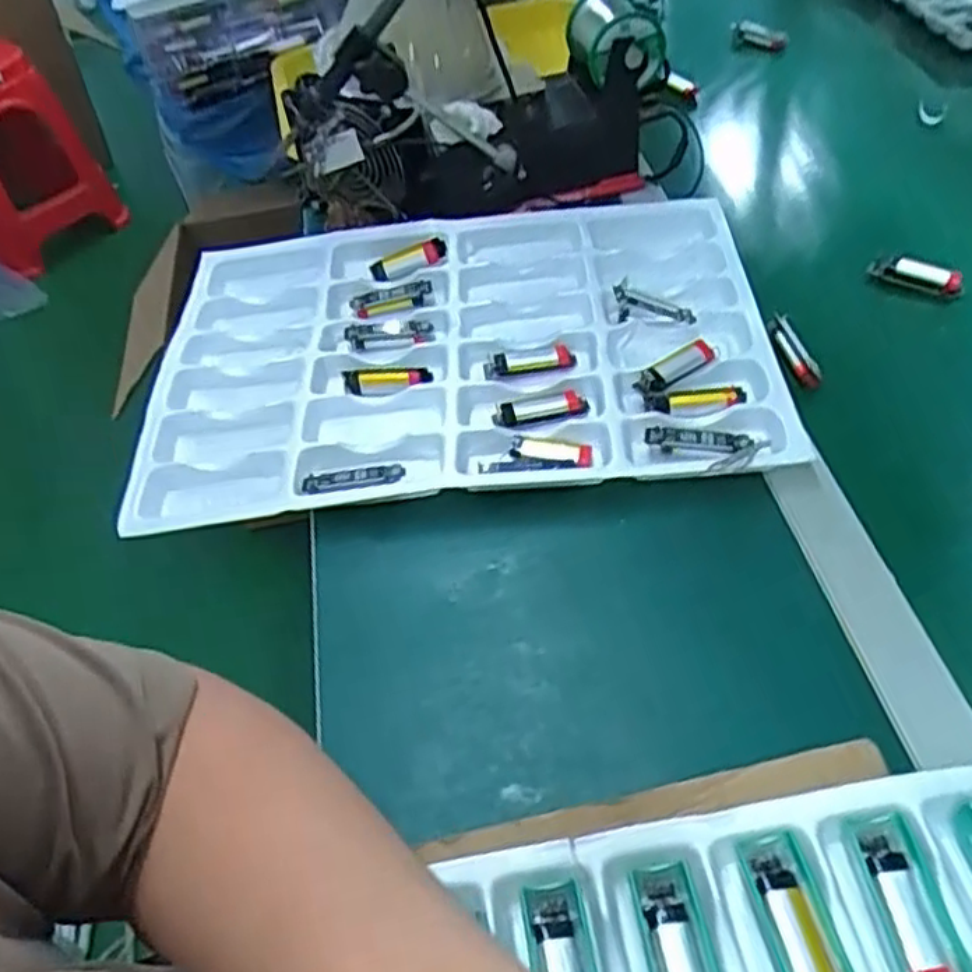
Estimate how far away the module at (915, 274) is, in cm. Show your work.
Edges: (872, 264), (963, 287)
Actual size ≈ 7.5 cm
Size in pixels = √((963 - 872)² + (287 - 264)²) = 94 px
Focal length ≈ 890 px
Depth = focal length · actual size / size in pixels = 890 · 7.5 / 94 = 71.0 cm
